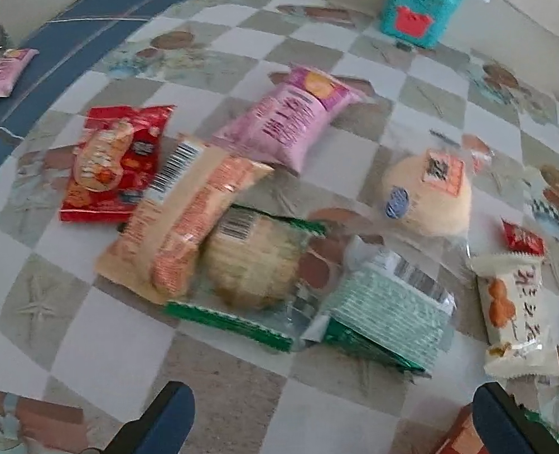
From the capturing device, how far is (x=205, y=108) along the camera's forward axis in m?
0.270

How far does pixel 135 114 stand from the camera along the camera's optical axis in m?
0.212

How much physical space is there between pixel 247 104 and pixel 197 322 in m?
0.184

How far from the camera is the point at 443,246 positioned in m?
0.211

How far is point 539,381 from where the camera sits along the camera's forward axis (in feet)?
0.532

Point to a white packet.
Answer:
(513, 318)

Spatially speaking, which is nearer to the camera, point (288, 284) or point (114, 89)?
point (288, 284)

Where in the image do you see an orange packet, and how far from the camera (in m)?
(181, 223), 0.173 m

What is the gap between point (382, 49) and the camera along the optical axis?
337 mm

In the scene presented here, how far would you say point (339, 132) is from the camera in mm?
259

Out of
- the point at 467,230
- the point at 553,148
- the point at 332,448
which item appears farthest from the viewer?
the point at 553,148

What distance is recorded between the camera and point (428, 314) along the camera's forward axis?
161 millimetres

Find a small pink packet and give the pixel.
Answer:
(6,72)

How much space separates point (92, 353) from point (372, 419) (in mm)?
164

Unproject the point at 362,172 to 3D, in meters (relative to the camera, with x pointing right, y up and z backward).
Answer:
(0.058, 0.040, -0.239)

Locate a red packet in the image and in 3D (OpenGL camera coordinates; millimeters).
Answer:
[115, 164], at (-106, 44, -202)

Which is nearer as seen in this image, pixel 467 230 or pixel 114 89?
pixel 467 230

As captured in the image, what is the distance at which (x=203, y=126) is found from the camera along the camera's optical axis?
0.848 ft

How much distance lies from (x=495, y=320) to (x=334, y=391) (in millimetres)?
105

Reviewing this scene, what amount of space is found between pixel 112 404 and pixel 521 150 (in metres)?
0.390

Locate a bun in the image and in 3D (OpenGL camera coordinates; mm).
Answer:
(430, 192), at (85, 22, -183)

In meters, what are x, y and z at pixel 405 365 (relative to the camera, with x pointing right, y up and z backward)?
(0.061, -0.067, -0.150)

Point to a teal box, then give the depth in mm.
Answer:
(418, 5), 306 mm
